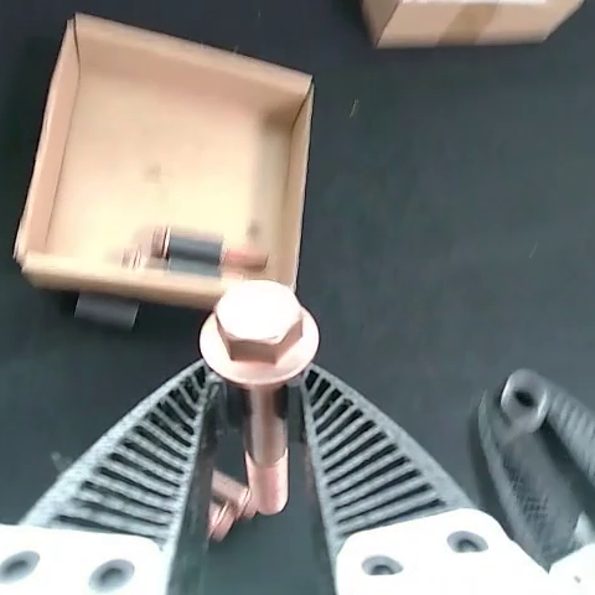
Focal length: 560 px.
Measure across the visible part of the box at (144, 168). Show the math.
Real size ≈ 16.3 cm
Edge pixels: (38, 145), (303, 204)
Size in pixels = √((303 - 38)² + (204 - 145)²) = 271 px
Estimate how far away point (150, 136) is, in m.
0.389
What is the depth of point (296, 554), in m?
0.341
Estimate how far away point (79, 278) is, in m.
0.318
